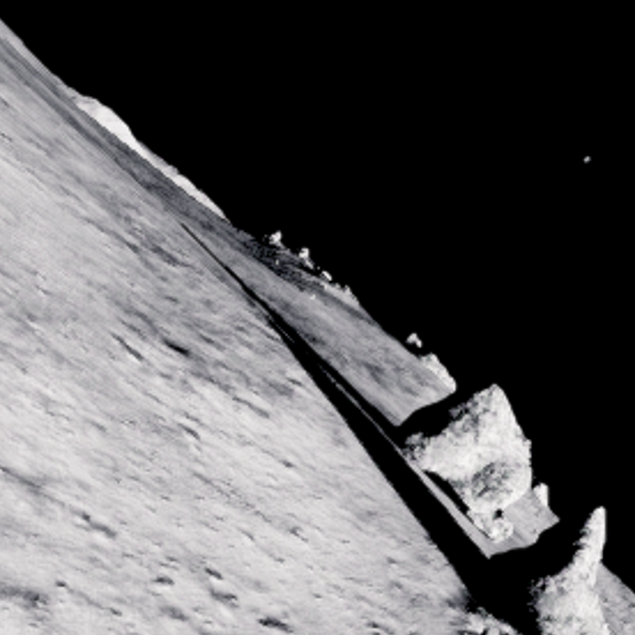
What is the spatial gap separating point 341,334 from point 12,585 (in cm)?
7103

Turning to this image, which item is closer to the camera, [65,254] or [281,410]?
[65,254]

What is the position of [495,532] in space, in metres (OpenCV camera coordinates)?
(10.22, 12.58, 42.88)

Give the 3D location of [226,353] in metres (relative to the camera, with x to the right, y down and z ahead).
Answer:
(-3.92, 1.64, 31.69)

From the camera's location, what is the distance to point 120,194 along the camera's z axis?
3845 cm

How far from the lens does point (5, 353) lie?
57.8ft

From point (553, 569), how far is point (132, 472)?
67.6ft

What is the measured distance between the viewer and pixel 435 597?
28.0 m

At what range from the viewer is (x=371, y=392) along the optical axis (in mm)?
62099

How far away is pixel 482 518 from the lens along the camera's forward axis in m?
43.0

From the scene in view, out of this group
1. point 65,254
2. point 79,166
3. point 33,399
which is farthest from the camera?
point 79,166

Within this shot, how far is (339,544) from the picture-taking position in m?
25.5

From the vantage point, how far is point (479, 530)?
144 ft

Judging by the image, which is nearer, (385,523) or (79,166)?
(385,523)

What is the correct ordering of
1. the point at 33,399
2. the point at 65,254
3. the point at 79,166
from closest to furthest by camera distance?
the point at 33,399, the point at 65,254, the point at 79,166

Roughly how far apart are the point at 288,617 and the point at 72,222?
1708cm

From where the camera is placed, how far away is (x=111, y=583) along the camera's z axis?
47.5 ft

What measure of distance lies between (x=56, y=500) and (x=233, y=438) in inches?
419

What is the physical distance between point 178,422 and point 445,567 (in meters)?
14.9

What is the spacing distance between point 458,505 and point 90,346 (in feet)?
93.0

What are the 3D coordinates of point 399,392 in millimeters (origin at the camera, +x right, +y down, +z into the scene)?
(8468, 8485, 80953)

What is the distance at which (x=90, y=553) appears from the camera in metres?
14.7
